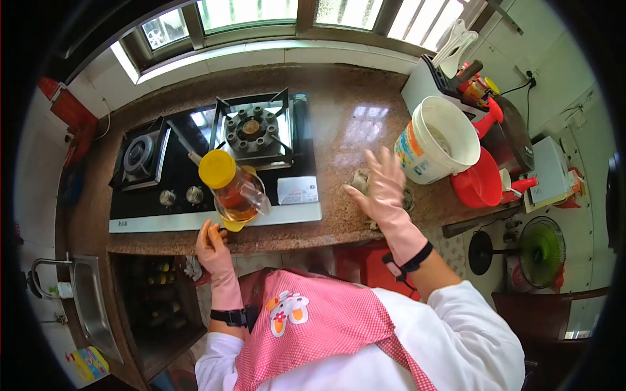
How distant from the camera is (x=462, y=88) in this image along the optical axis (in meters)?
0.43

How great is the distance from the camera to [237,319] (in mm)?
342

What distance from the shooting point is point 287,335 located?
20.0 cm

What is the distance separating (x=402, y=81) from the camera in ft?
1.95

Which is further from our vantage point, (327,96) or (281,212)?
(327,96)

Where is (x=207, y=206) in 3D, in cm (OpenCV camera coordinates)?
(-30.1, 0.8, 48.6)

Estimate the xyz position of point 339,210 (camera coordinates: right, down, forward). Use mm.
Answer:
(54, 17, 505)

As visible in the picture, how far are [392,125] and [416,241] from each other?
0.42m

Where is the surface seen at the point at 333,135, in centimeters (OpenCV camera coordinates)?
(4.5, -19.9, 55.5)

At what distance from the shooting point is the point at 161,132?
43.6cm

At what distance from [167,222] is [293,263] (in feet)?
2.89

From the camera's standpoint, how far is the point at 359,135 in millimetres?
567

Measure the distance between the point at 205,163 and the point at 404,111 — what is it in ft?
2.19

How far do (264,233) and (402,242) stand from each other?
315 mm

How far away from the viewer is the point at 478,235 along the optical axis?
51.51 inches

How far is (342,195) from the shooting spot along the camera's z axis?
20.33 inches

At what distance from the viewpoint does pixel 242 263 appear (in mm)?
1168

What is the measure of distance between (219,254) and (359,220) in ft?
1.13

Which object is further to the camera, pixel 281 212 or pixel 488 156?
pixel 488 156

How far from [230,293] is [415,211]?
525 mm
